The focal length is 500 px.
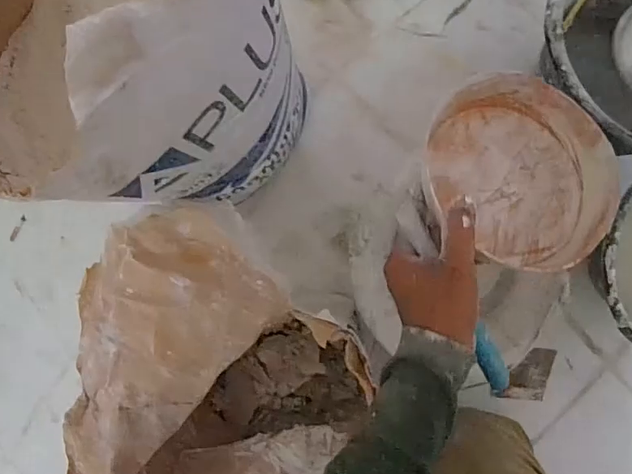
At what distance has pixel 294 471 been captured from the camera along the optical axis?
48.2cm

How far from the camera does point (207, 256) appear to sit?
501mm

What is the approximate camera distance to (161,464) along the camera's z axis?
52.2cm

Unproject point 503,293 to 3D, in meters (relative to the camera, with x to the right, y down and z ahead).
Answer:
(0.244, 0.073, 0.621)

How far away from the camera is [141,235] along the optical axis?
0.486 m

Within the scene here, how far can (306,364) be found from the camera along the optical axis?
633mm

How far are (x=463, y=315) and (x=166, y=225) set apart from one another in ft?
1.010

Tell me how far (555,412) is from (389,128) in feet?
1.608

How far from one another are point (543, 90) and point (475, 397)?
0.451m

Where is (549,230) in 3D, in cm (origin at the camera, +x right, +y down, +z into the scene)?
(20.4, -0.8, 41.0)

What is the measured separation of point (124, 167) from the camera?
30.7 centimetres

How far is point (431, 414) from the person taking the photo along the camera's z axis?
1.105 feet

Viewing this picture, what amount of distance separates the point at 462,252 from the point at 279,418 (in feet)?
1.430

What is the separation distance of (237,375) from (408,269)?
390mm

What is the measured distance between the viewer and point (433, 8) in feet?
2.296

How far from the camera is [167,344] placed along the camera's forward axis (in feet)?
1.463

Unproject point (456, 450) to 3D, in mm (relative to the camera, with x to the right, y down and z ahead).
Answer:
(163, 260, 554)
